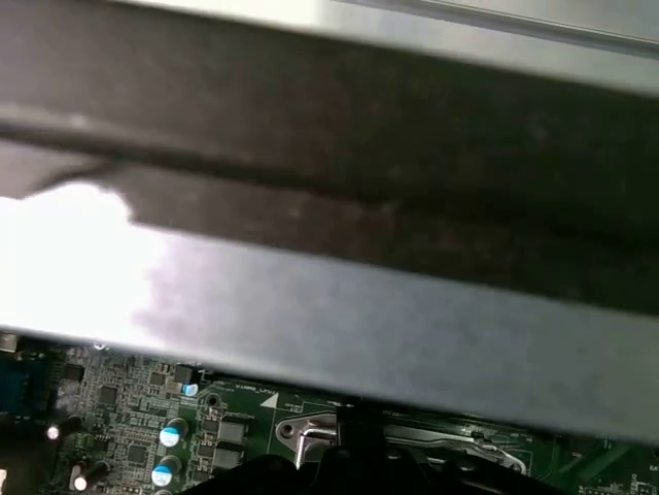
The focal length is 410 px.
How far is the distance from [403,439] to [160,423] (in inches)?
3.91

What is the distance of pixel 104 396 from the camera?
16.6cm

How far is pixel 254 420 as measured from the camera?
16.6 centimetres

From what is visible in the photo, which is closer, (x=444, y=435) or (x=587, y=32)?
(x=444, y=435)

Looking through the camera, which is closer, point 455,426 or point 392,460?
point 392,460

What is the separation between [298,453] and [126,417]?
72 millimetres

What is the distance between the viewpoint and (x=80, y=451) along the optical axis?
6.46 inches

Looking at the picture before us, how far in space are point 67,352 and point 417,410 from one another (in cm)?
14.6

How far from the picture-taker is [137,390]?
0.546 feet

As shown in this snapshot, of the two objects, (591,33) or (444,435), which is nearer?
(444,435)

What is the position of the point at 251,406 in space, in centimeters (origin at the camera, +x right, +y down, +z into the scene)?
(-3.1, 6.3, 16.6)

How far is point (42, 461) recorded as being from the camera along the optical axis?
15.7 cm

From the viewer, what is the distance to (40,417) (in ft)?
0.536

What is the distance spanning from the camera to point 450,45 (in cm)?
18.8

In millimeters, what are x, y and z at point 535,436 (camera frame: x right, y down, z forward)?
(86, 76, 167)

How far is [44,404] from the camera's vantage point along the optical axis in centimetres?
16.5

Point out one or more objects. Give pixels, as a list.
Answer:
- grey case wall (330,310)
